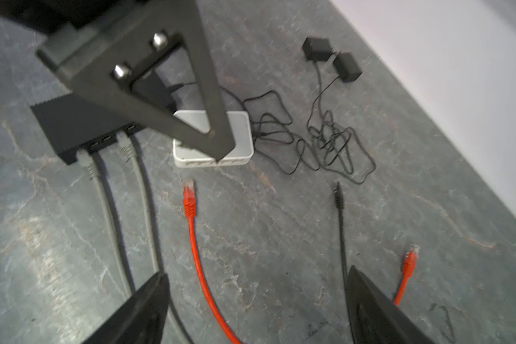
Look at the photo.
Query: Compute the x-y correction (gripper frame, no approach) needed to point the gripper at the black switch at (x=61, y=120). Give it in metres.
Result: 0.216 m left / 0.008 m up.
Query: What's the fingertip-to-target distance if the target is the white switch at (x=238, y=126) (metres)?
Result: 0.241 m.
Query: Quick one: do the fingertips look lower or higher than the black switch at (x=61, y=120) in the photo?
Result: Lower.
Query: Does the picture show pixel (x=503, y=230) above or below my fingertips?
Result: Above.
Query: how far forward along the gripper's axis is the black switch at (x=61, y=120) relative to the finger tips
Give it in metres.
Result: 0.182 m.
